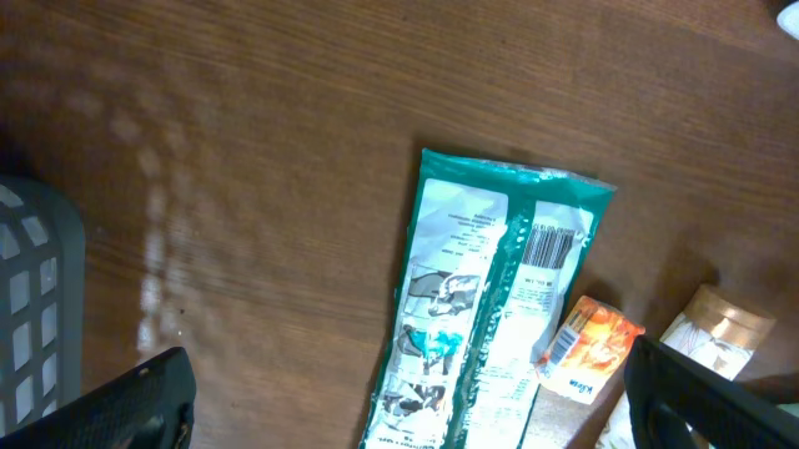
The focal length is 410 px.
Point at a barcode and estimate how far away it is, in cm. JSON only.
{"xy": [551, 242], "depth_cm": 29.0}
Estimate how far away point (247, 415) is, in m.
0.336
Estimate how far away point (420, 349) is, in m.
0.306
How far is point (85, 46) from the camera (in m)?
0.260
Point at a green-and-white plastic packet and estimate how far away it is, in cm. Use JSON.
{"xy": [506, 217], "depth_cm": 28.1}
